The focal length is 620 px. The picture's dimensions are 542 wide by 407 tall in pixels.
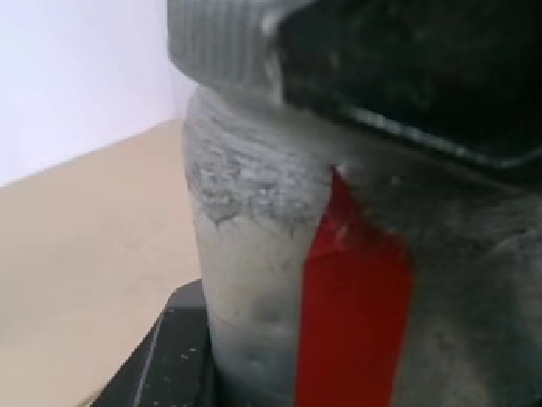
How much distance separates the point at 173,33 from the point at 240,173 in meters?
0.014

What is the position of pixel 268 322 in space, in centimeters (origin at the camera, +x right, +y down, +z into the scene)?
(0.0, 1.1, 5.9)

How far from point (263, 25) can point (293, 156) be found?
0.011 m

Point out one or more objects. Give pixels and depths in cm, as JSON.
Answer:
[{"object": "jar", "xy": [379, 346], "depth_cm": 5.5}]

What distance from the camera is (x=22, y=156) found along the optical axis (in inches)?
24.79

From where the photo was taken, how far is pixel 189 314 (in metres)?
0.073

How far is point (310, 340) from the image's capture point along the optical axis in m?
0.057

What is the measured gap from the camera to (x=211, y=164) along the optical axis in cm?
5.8

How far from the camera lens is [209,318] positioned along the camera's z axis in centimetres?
6.7

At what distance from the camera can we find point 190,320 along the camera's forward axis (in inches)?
2.84

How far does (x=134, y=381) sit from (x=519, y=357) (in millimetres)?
40

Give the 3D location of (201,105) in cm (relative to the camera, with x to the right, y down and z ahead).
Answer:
(-0.6, -0.9, 5.9)

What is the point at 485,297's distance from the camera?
5.4cm

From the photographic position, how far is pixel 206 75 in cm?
5.4
